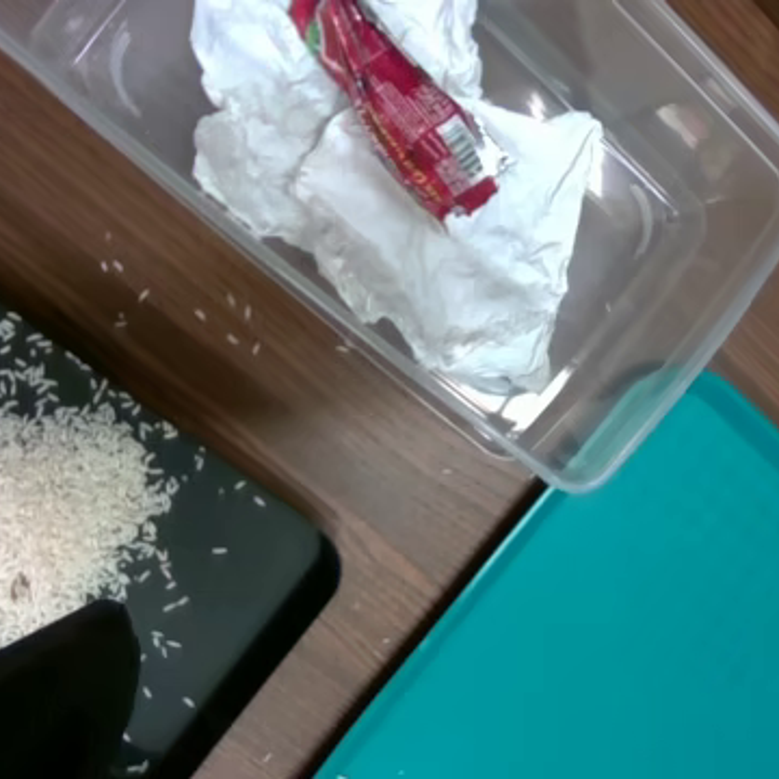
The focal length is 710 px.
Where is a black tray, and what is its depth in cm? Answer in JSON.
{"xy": [260, 591], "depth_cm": 37.4}
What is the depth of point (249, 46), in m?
0.341
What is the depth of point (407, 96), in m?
0.339
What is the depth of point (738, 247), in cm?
34.0
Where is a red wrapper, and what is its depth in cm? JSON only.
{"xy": [427, 137], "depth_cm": 34.1}
